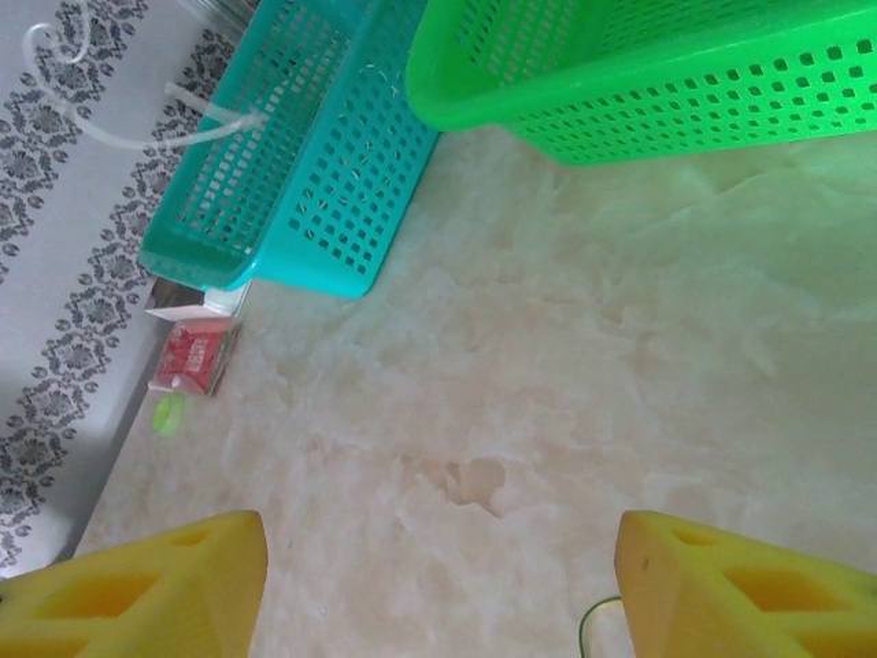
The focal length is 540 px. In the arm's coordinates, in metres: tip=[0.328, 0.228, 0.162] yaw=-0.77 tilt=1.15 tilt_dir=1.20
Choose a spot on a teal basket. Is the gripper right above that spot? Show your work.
Teal basket: pixel (293, 202)
Going straight down, the gripper lands at: (718, 596)
Gap right in the picture ~ -0.156 m
Gap up in the picture ~ 0.220 m
Picture right, in the arm's axes = (cos(yaw), sin(yaw)) = (cos(-0.77), sin(-0.77)) = (0.718, -0.696)
Picture up, in the arm's axes = (-sin(yaw), cos(yaw)) = (0.696, 0.718)
Move = gap right * picture right + gap up * picture up = -0.156 * (0.718, -0.696) + 0.220 * (0.696, 0.718) = (0.041, 0.267) m
Target = tip + move = (0.328, 0.228) + (0.041, 0.267) = (0.369, 0.495) m
Distance to move = sqrt(0.041**2 + 0.267**2) = 0.270 m
Lined up (within 0.02 m)? 0.270 >= 0.02, so no
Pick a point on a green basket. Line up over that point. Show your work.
Green basket: pixel (598, 81)
Going straight down, the gripper lands at: (718, 596)
Gap right in the picture ~ 0.031 m (measured in the arm's xy plane; from this camera angle, the point appears left of the landing spot)
Gap up in the picture ~ 0.156 m
Picture right, in the arm's axes = (cos(yaw), sin(yaw)) = (cos(-0.77), sin(-0.77)) = (0.718, -0.696)
Picture up, in the arm's axes = (-sin(yaw), cos(yaw)) = (0.696, 0.718)
Move = gap right * picture right + gap up * picture up = 0.031 * (0.718, -0.696) + 0.156 * (0.696, 0.718) = (0.131, 0.090) m
Target = tip + move = (0.328, 0.228) + (0.131, 0.090) = (0.459, 0.318) m
Distance to move = sqrt(0.131**2 + 0.090**2) = 0.159 m
Lined up already (within 0.02 m)? 0.159 >= 0.02, so no
